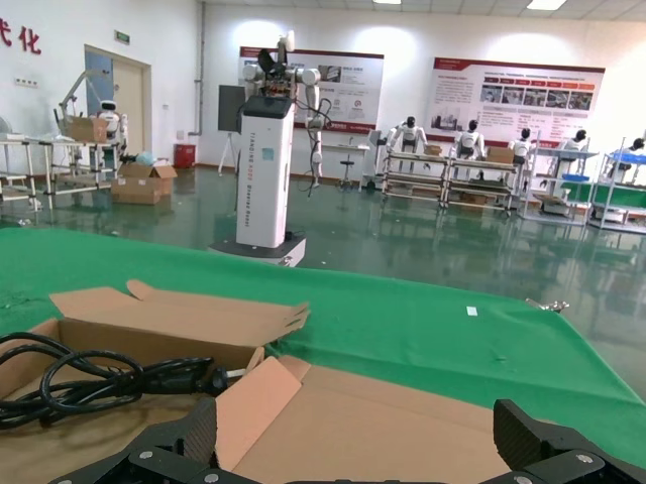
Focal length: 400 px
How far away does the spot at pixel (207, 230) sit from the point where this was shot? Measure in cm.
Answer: 390.7 cm
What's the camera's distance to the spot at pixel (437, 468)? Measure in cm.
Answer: 33.8 cm
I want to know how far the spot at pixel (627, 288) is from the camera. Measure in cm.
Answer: 321.3 cm
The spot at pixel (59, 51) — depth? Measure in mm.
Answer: 4902 mm
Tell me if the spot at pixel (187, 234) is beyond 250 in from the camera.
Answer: No
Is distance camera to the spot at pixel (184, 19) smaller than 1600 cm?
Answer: Yes
